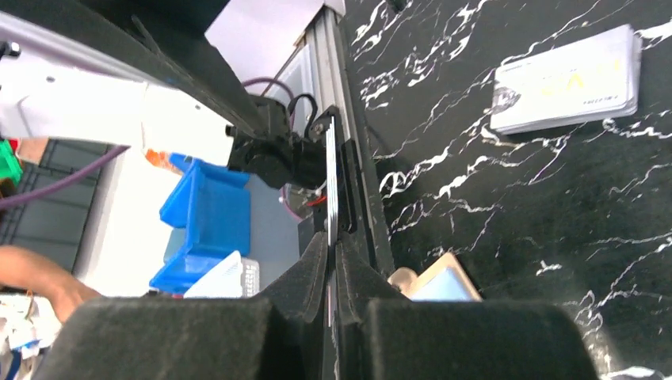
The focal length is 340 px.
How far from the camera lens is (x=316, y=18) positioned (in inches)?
24.49

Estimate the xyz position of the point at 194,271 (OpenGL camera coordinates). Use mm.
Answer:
(-252, -138, -608)

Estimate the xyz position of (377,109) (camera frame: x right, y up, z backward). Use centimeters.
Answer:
(5.0, 10.3, -42.0)

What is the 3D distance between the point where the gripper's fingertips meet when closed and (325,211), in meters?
0.29

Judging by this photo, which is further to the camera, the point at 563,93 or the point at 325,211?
the point at 325,211

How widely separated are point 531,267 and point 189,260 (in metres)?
0.50

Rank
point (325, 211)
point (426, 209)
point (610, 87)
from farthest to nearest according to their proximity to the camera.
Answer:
1. point (325, 211)
2. point (426, 209)
3. point (610, 87)

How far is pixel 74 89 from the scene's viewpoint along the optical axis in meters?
0.30

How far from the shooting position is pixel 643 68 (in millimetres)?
218

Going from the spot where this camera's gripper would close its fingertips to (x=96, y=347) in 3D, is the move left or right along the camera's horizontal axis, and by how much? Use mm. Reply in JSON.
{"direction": "left", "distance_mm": 20}

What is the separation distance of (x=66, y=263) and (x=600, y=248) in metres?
2.28

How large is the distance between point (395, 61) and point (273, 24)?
29.8cm

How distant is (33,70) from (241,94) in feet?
0.81

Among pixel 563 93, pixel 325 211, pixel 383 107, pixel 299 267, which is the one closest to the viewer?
pixel 299 267

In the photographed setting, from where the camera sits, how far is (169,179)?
2.27 m

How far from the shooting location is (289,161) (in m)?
0.39

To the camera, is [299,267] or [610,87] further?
[610,87]

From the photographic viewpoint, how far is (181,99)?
34.1 cm

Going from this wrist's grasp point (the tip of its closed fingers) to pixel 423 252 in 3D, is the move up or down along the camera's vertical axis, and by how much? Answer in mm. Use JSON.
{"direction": "down", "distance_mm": 35}

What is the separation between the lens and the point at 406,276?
305 mm

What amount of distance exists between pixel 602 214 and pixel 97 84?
418 mm

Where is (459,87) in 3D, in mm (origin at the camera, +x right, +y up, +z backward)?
(118, 102, -330)

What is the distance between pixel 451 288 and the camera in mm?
272

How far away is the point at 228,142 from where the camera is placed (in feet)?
1.18

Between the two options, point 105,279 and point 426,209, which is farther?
point 105,279

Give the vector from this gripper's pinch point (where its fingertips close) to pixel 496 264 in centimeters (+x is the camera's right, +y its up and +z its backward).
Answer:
(12.3, -3.5, -11.0)

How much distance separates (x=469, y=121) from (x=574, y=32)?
9.9 centimetres
